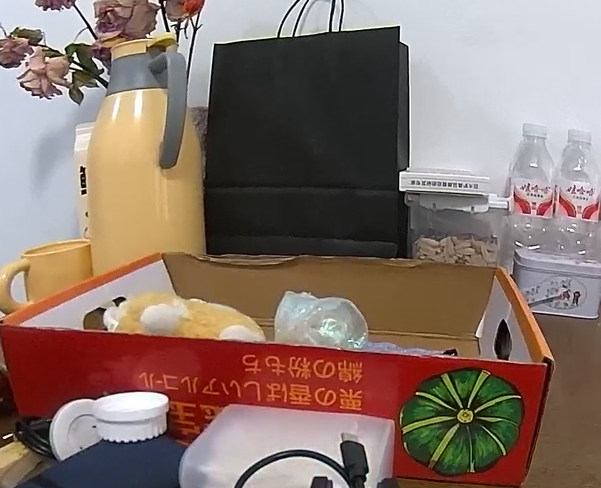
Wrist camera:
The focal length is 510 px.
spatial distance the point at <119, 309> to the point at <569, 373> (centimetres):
34.0
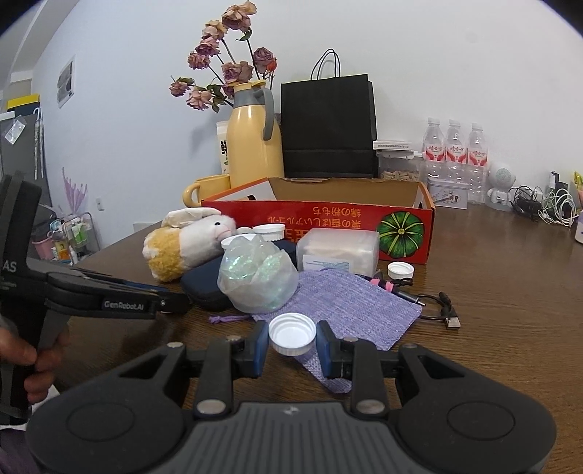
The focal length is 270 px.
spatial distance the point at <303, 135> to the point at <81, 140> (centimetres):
161.4
